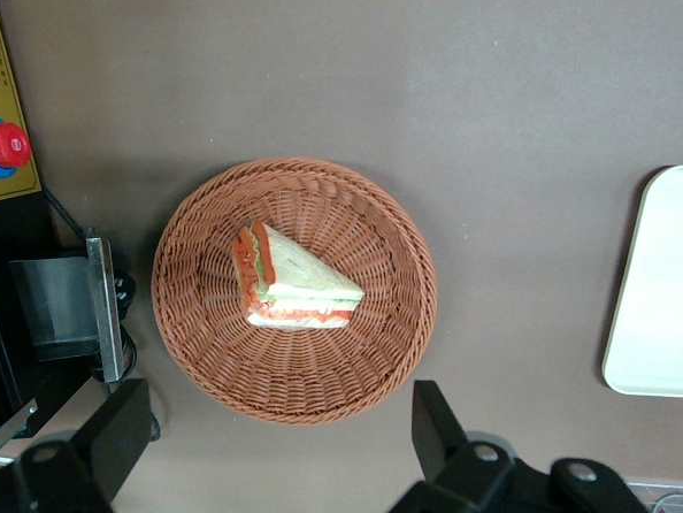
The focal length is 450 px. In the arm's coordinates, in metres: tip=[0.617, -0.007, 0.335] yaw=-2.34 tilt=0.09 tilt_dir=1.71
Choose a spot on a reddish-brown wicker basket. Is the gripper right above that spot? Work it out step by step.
Reddish-brown wicker basket: pixel (298, 377)
Going straight down, the gripper lands at: (321, 222)
Gap right in the picture ≈ -0.028 m
Gap up in the picture ≈ -0.186 m
Picture right, in the arm's axes = (cos(yaw), sin(yaw)) = (cos(-2.34), sin(-2.34)) = (-0.696, -0.718)
Picture up, in the arm's axes = (-sin(yaw), cos(yaw)) = (0.718, -0.696)
Move = gap right · picture right + gap up · picture up = -0.028 · (-0.696, -0.718) + (-0.186) · (0.718, -0.696) = (-0.114, 0.150) m
Goal = tip + move = (0.617, -0.007) + (-0.114, 0.150) = (0.503, 0.143) m
Distance to move = √((-0.114)² + 0.150²) = 0.188 m
Lined up (within 0.02 m)? 0.188 ≥ 0.02, so no
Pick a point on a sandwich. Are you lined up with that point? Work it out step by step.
Sandwich: pixel (290, 289)
Going straight down, the gripper lands at: (321, 222)
Gap right in the picture ≈ -0.023 m
Gap up in the picture ≈ -0.039 m
Picture right, in the arm's axes = (cos(yaw), sin(yaw)) = (cos(-2.34), sin(-2.34)) = (-0.696, -0.718)
Picture up, in the arm's axes = (-sin(yaw), cos(yaw)) = (0.718, -0.696)
Move = gap right · picture right + gap up · picture up = -0.023 · (-0.696, -0.718) + (-0.039) · (0.718, -0.696) = (-0.012, 0.044) m
Goal = tip + move = (0.617, -0.007) + (-0.012, 0.044) = (0.605, 0.037) m
Distance to move = √((-0.012)² + 0.044²) = 0.046 m
Lined up (within 0.02 m)? 0.046 ≥ 0.02, so no
